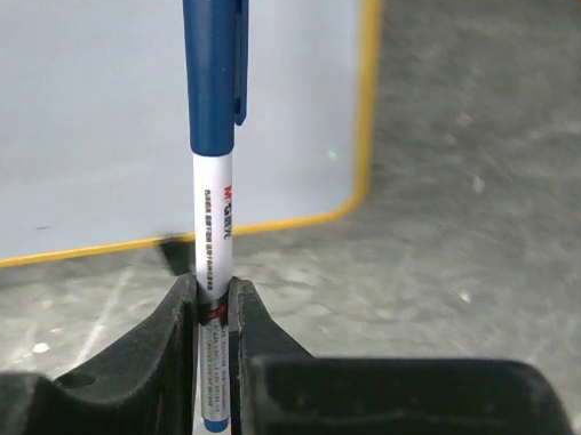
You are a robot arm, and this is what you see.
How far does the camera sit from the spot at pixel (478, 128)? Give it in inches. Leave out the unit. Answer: 12.2
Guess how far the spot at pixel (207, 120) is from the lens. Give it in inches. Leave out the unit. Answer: 4.6
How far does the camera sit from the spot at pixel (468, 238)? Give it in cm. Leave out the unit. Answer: 30.8
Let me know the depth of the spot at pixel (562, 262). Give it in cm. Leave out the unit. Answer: 30.7
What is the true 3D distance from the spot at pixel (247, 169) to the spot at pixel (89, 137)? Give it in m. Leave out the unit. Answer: 0.078
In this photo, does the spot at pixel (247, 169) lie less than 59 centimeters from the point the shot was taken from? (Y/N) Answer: Y
